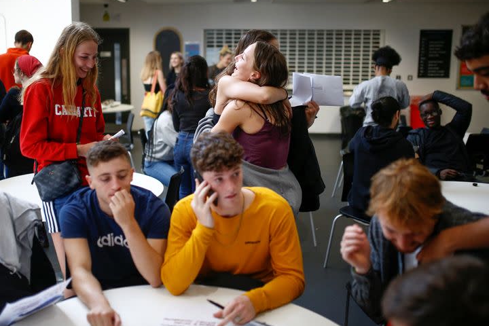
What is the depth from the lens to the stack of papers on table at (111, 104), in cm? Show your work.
Opposite edges: (101, 105), (121, 102)
Physical size across the line of sight: about 35.3 cm
Size in pixels = sqrt((121 - 101)^2 + (105 - 102)^2) = 20 px
Focal length: about 440 px
Distance = focal length * physical size / size in pixels = 440 * 35.3 / 20 = 776.6 cm
